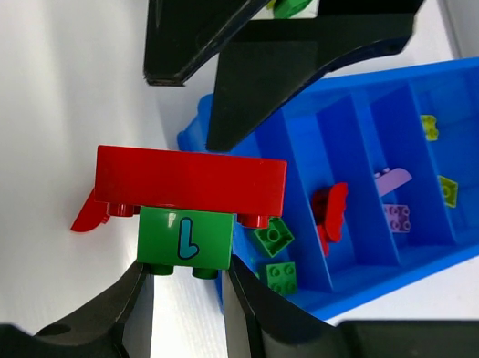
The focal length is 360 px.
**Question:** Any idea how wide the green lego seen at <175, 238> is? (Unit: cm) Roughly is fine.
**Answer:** 2 centimetres, roughly.

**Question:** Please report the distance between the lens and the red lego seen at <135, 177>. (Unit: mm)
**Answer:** Depth: 119 millimetres.

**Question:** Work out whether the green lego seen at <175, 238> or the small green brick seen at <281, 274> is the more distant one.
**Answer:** It's the small green brick.

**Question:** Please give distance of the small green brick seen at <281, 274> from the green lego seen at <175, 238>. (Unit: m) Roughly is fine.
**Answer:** Estimated: 0.25 metres.

